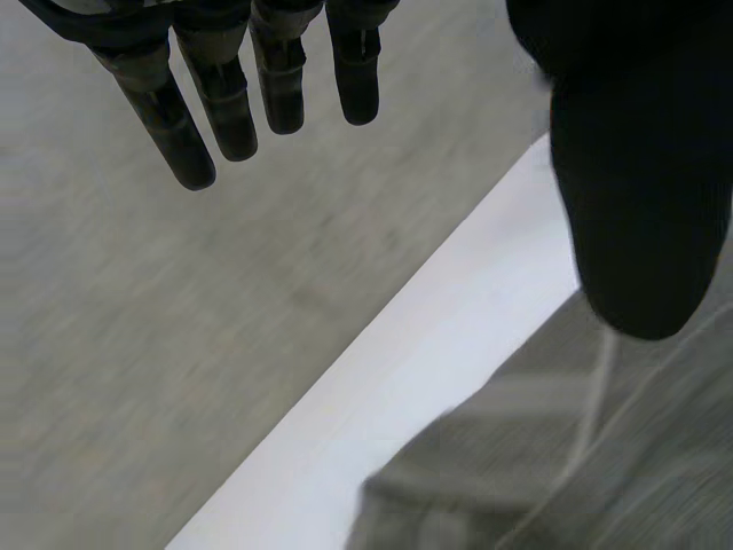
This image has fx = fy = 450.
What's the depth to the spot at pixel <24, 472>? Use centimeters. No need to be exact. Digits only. 52
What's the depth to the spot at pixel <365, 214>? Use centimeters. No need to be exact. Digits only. 74
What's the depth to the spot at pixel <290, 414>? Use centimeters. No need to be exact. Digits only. 65
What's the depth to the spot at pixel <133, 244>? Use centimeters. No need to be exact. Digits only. 59
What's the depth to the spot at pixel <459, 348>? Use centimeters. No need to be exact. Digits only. 47
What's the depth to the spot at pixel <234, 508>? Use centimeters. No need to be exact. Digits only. 53
